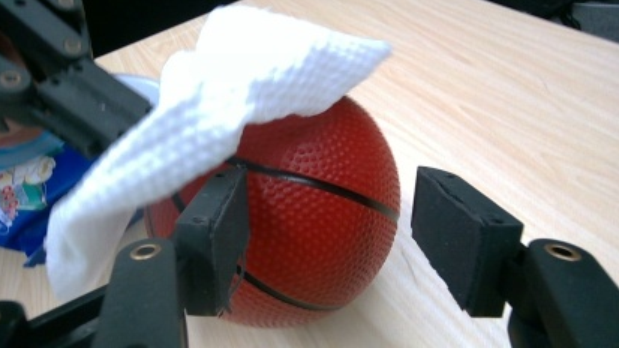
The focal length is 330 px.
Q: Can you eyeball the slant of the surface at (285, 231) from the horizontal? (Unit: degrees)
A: 47°
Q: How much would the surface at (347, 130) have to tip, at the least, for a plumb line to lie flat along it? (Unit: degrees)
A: 50°
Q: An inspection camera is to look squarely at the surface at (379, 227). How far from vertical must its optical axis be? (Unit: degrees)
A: 71°
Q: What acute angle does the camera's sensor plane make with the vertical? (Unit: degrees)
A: 50°
